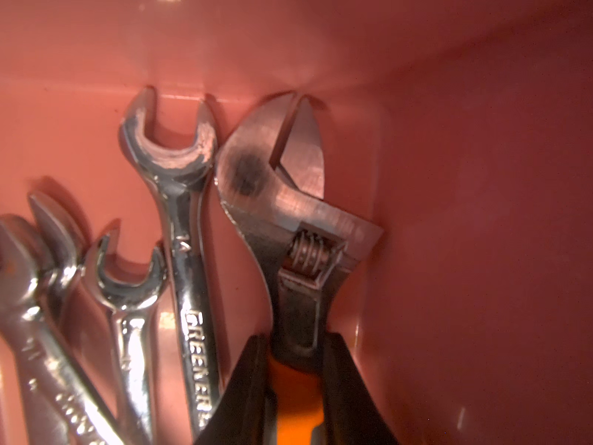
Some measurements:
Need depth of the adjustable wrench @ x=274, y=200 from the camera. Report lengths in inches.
3.0 inches.

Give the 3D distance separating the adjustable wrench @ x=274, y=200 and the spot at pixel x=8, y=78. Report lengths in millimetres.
80 millimetres.

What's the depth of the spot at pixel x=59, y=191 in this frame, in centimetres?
7.0 centimetres.

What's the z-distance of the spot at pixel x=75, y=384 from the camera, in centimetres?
7.5 centimetres.

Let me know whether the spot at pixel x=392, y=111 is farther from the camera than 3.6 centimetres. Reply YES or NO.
YES.

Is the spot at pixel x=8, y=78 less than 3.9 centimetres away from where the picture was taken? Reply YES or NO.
NO.

